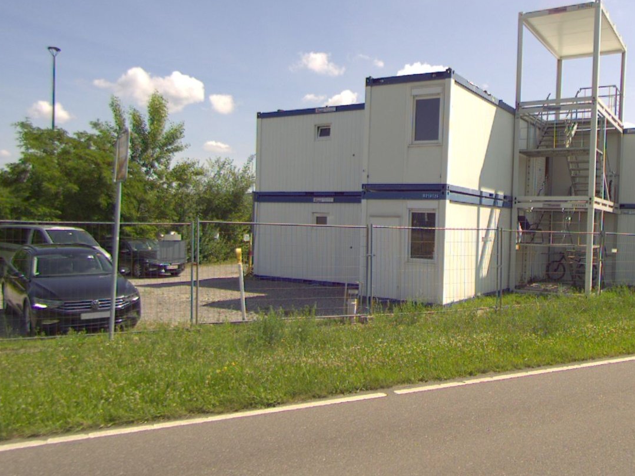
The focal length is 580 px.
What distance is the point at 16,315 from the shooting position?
12.3 meters

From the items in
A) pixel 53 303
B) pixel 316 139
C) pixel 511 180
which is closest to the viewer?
pixel 53 303

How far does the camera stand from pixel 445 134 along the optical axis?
45.0 feet

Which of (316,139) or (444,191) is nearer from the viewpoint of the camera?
(444,191)

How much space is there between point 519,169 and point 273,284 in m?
8.75

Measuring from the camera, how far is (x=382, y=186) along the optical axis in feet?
50.3

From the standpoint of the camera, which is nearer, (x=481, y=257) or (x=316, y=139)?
(x=481, y=257)

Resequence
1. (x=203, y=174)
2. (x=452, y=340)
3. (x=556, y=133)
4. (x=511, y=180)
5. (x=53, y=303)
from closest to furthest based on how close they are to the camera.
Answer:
(x=452, y=340)
(x=53, y=303)
(x=511, y=180)
(x=556, y=133)
(x=203, y=174)

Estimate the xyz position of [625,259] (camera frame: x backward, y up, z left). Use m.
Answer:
(-19.88, -0.75, -11.20)

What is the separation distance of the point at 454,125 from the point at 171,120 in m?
20.1

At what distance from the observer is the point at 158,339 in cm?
783

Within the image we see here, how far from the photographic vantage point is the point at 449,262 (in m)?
14.3

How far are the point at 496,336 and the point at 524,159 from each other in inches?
497

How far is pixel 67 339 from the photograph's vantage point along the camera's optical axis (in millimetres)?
8425

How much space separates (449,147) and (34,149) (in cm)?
1897

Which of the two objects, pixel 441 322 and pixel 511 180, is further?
pixel 511 180

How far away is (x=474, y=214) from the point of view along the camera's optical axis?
51.0 feet

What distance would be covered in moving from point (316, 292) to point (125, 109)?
19043 millimetres

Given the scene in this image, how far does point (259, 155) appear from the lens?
20.6 m

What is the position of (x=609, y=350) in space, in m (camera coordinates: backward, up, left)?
(-7.29, -1.44, -3.88)

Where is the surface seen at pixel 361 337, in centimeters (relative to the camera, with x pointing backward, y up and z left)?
(-794, -131, -62)

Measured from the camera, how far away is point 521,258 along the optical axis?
61.7ft

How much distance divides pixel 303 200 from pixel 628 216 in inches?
460
